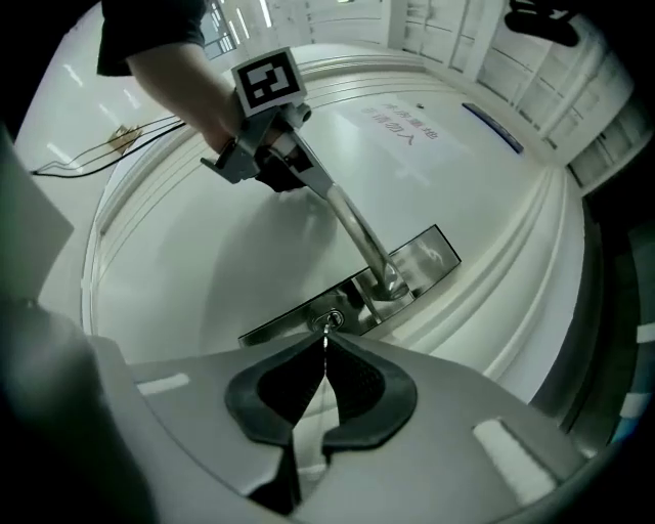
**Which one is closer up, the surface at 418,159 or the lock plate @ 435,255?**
lock plate @ 435,255

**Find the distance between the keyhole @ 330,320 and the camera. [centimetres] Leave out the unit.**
18.0

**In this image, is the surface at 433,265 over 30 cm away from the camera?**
No.

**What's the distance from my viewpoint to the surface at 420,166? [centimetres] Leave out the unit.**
24.7

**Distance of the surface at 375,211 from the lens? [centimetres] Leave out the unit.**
22.6

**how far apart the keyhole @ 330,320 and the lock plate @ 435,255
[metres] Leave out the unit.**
0.172

